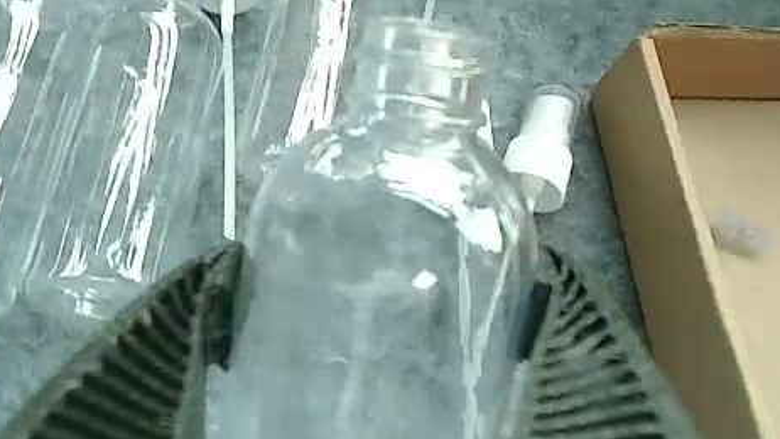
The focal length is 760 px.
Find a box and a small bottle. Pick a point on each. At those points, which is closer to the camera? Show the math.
Box: pixel (738, 120), depth ≈ 28.9 cm
Small bottle: pixel (122, 205), depth ≈ 23.8 cm
Comparison: 23.8 < 28.9
Closer to the camera: small bottle
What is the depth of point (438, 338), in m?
0.115
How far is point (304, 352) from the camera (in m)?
0.118
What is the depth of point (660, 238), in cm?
23.8
